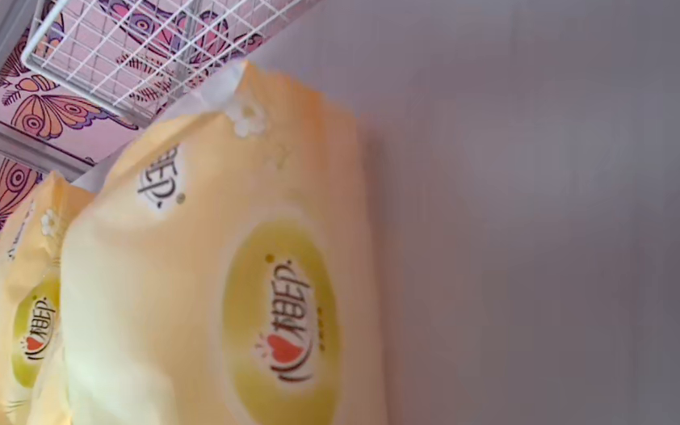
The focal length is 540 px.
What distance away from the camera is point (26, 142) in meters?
0.715

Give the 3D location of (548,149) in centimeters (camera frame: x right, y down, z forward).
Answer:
(3.7, -1.0, 12.1)

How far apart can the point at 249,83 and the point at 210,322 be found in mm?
53

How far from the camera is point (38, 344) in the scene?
170mm

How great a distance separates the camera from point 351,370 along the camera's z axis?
0.379ft

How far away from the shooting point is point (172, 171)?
0.361ft

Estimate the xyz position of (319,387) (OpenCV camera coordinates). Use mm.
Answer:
(-4, 32, 106)

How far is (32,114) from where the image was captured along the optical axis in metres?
0.672

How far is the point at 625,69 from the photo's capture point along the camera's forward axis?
0.118m

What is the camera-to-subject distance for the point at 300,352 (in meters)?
0.105

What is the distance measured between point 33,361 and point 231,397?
0.380 ft

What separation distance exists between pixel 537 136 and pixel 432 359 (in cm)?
4.5

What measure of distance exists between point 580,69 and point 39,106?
0.690 m

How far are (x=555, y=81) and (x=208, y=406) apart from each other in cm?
8.9

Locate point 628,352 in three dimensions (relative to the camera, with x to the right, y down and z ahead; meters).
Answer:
(0.043, 0.022, 0.100)

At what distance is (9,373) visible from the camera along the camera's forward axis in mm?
167

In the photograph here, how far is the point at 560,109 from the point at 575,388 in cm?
4.9

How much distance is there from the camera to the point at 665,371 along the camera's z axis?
96 millimetres
